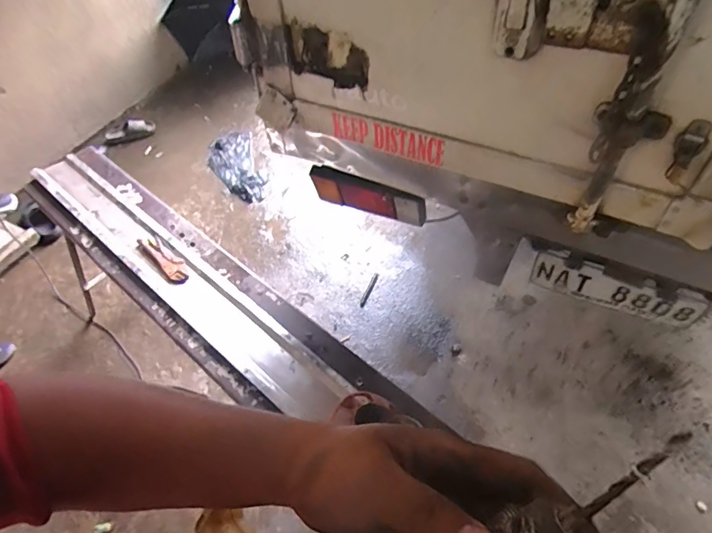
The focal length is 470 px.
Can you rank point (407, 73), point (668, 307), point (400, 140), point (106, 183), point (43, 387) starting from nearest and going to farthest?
point (43, 387)
point (407, 73)
point (400, 140)
point (668, 307)
point (106, 183)

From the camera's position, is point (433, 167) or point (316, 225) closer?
point (433, 167)

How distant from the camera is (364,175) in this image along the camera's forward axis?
1.136m

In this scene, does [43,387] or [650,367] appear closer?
[43,387]

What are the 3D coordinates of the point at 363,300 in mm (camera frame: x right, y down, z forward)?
(28, 132, 1820)

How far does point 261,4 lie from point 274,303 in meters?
0.709

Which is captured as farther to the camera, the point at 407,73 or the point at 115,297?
the point at 115,297

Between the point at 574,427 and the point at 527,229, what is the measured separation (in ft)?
2.748

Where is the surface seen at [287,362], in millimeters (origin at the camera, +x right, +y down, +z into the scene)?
(-165, 232, 1125)

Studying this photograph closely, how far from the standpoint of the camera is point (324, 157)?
1179 mm

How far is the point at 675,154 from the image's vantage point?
27.72 inches

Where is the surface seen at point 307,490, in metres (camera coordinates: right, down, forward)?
(-0.026, 0.118, 0.246)

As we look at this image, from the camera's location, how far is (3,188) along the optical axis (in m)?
1.794

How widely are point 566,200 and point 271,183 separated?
62.93 inches

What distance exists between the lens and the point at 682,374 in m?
1.556

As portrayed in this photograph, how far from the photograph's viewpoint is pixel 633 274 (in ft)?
3.433

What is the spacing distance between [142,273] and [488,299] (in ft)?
3.942

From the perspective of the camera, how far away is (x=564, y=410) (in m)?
1.487

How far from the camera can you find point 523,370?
157.3 centimetres

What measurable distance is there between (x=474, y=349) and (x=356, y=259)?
60.5 cm

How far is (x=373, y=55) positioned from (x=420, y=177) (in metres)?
0.276

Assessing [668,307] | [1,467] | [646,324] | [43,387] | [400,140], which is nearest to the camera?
[1,467]

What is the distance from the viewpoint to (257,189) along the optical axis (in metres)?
2.181
